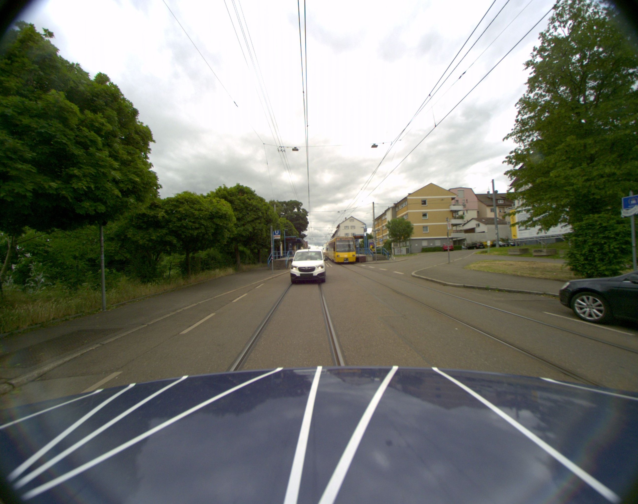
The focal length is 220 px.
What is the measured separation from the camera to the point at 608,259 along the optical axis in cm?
743

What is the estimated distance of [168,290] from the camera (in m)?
10.1

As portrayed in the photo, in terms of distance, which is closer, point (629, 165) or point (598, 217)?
point (629, 165)

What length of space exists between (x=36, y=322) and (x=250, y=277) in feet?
33.5

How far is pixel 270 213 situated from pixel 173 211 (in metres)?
10.6

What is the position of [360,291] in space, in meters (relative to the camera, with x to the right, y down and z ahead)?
(1.73, 1.59, 9.66)

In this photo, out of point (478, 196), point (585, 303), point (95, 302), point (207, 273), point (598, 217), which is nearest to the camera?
point (585, 303)

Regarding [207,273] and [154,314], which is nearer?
[154,314]

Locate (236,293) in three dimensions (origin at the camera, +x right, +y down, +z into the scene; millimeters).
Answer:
(-3681, 1702, 9796)

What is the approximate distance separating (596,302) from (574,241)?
5.78 m

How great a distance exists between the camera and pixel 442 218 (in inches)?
1787

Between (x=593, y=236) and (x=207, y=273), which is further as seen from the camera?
(x=207, y=273)

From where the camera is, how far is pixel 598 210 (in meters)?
8.81

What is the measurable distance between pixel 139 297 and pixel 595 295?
13.1 meters

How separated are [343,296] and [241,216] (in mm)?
11663

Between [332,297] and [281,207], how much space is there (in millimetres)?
54643

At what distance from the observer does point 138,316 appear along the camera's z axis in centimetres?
653

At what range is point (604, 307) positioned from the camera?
14.0 feet

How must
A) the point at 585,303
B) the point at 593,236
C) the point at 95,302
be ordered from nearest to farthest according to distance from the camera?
the point at 585,303
the point at 95,302
the point at 593,236

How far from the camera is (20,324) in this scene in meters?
5.04

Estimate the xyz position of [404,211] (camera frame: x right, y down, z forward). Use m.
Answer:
(17.89, -9.09, 47.86)

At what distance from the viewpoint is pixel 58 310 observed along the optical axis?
605cm

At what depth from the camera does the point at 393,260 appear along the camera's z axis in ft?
90.5
